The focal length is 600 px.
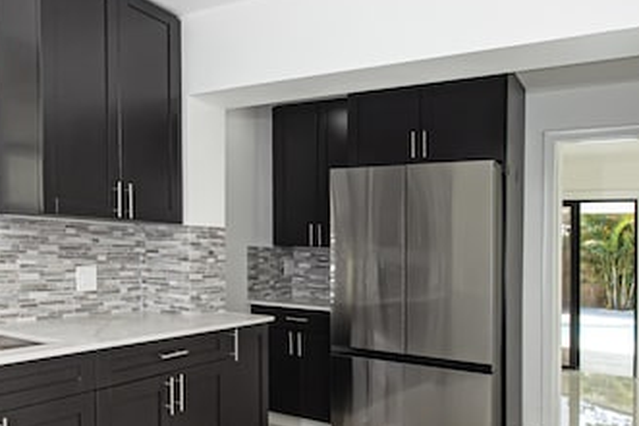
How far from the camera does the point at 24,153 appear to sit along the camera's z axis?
8.40 ft

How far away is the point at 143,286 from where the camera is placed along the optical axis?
3.54m

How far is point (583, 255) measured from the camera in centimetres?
752

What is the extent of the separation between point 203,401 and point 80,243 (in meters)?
1.09

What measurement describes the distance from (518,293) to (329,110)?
1.80 metres

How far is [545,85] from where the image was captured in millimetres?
4077

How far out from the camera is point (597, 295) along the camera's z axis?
25.1 ft

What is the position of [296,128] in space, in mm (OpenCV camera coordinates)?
(-196, -627, 4608)

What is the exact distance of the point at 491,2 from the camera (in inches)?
109

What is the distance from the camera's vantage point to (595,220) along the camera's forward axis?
7.51 meters

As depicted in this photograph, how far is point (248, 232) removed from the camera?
465cm

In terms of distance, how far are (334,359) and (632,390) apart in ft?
12.5

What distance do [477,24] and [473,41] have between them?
8cm

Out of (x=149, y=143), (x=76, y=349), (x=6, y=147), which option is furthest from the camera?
(x=149, y=143)

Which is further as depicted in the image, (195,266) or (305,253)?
(305,253)

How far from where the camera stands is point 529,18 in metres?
2.70

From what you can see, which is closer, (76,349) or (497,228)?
(76,349)

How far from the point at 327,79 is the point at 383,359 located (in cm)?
164

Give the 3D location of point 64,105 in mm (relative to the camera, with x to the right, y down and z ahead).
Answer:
(-1164, -492, 2653)

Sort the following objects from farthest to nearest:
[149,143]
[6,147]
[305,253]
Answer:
[305,253], [149,143], [6,147]

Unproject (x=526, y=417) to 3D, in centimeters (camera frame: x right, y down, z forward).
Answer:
(135, 137, 413)

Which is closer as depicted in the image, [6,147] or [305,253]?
[6,147]

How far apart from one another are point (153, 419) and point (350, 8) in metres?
2.15
